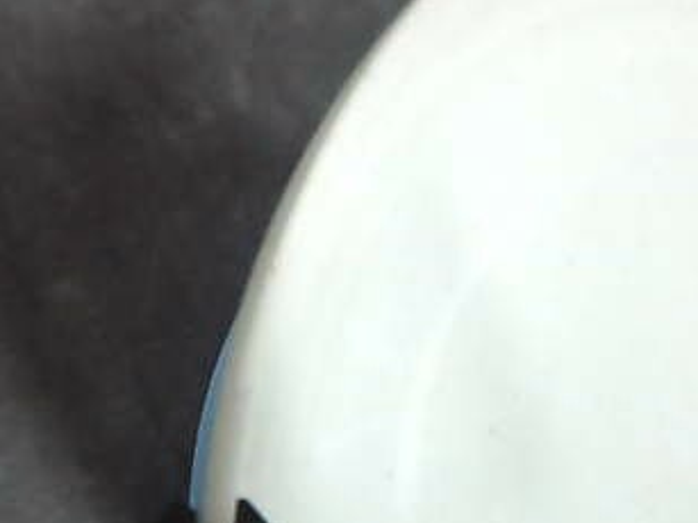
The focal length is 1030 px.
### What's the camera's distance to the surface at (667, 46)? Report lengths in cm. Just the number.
15.6

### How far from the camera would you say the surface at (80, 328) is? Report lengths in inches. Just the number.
9.2

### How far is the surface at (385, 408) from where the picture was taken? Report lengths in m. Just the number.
0.135

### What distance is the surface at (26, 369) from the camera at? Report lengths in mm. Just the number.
226

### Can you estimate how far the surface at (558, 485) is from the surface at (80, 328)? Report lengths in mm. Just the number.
124

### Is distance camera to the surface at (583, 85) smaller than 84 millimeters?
nope

